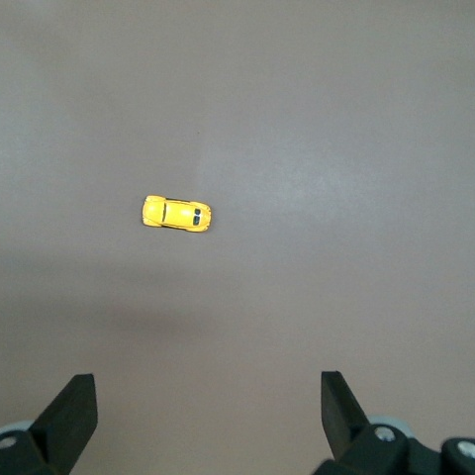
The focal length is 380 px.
To point directly at the yellow car at pixel (163, 212), which way does the arm need to shift in the wrist camera view, upward or downward? -> To point straight at the yellow car at pixel (163, 212), the robot's hand shifts in its camera picture up.
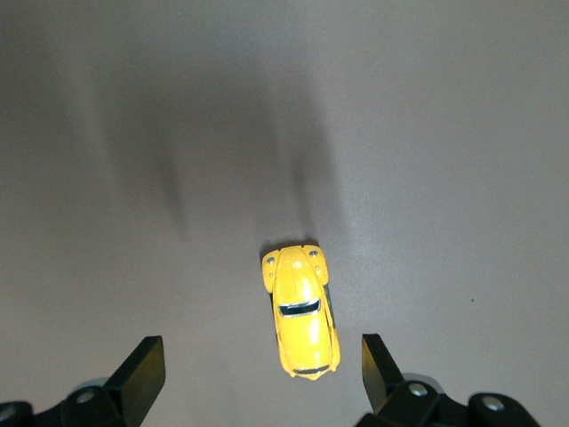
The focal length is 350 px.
To point directly at the shiny yellow beetle car at pixel (295, 270), which way does the arm need to shift in the wrist camera view, upward or downward? -> To point straight at the shiny yellow beetle car at pixel (295, 270), the robot's hand shifts in its camera picture up.
